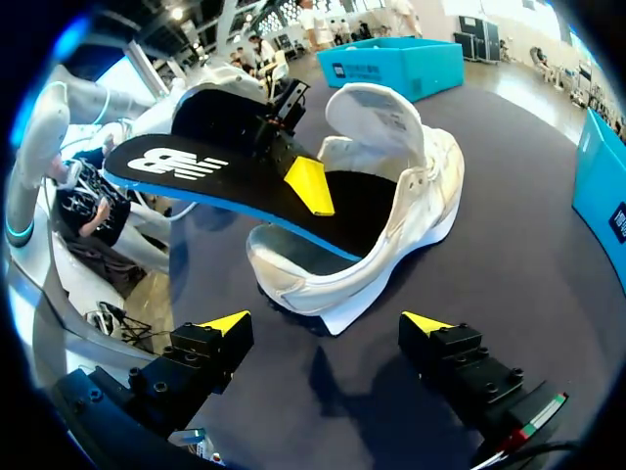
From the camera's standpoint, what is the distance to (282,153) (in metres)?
0.138

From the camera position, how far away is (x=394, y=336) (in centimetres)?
17.3

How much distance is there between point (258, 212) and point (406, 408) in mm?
202

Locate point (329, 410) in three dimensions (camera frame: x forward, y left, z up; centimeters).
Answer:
(15.1, -0.2, -16.6)

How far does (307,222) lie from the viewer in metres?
0.118

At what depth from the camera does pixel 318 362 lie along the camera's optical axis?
0.593 feet

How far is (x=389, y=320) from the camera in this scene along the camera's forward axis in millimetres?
183

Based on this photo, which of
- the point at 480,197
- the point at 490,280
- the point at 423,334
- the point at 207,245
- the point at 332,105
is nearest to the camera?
the point at 423,334

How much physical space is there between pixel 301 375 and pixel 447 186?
9.44 inches

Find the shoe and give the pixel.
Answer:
[394,212]

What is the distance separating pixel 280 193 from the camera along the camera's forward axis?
11.9 centimetres

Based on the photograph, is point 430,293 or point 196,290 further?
point 196,290

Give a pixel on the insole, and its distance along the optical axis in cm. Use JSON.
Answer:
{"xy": [205, 176], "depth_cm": 8.8}

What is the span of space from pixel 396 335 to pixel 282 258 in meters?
0.132

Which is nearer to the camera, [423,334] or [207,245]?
[423,334]

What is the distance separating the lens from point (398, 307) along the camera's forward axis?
186 millimetres

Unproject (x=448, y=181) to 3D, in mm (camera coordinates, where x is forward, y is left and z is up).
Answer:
(173, -121, 59)

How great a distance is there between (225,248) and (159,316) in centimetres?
186.7

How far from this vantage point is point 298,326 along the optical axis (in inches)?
8.18
